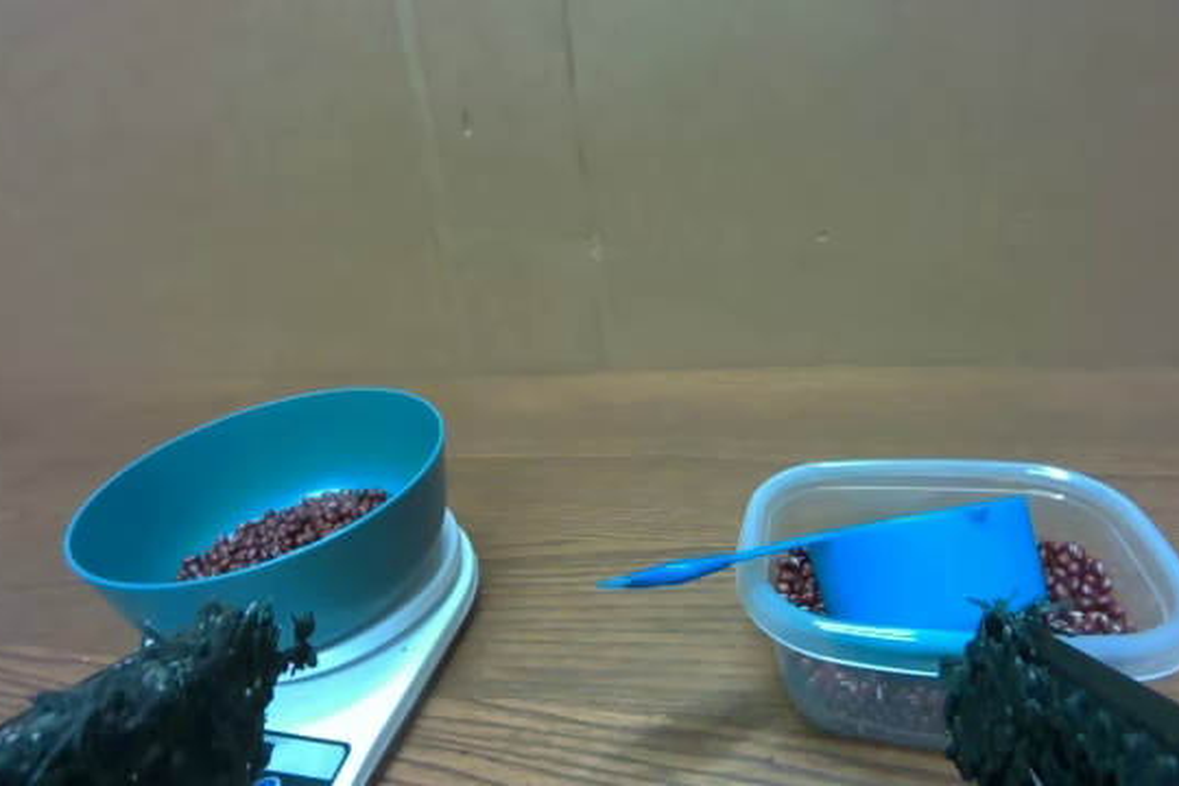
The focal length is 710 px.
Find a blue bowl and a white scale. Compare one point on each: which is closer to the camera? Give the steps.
Blue bowl: pixel (328, 439), depth ≈ 41.3 cm
White scale: pixel (341, 708), depth ≈ 30.1 cm
Depths: 30.1 < 41.3
Closer to the camera: white scale
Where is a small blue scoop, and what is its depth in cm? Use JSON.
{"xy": [904, 568], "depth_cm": 24.5}
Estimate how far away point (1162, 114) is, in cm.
48.4
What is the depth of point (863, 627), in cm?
24.3
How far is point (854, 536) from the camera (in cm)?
25.9
